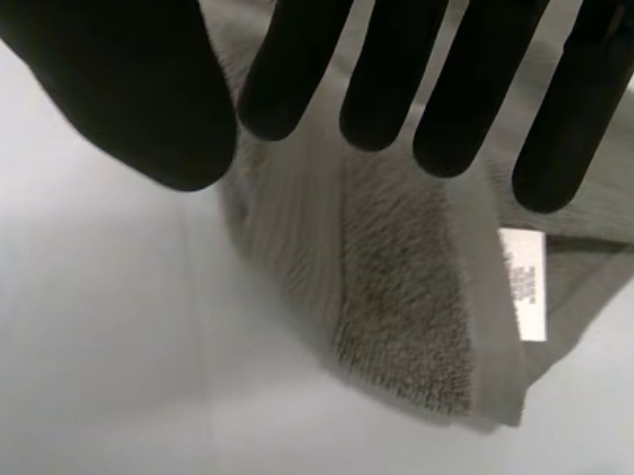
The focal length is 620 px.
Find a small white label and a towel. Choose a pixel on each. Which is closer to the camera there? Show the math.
Small white label: at (523, 243), depth ≈ 32.7 cm
Towel: at (386, 309), depth ≈ 27.3 cm
Comparison: 27.3 < 32.7
Closer to the camera: towel
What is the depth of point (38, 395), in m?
0.212
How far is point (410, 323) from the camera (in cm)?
27.4
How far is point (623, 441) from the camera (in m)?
0.307
